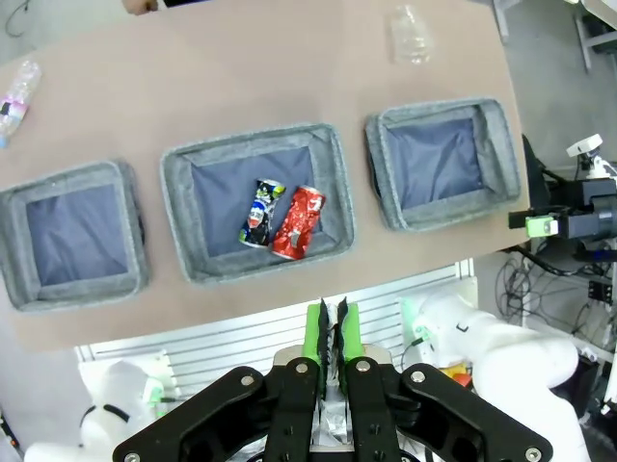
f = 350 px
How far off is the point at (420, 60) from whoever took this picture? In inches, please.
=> About 24.9in.
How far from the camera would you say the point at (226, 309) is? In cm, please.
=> 61.4cm from the camera.
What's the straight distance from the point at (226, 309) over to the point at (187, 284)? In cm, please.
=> Roughly 8.4cm.
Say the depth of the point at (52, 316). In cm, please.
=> Roughly 53.7cm.
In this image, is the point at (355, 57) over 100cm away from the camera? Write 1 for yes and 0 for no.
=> 0
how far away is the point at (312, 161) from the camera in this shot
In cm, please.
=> The depth is 60.7cm.
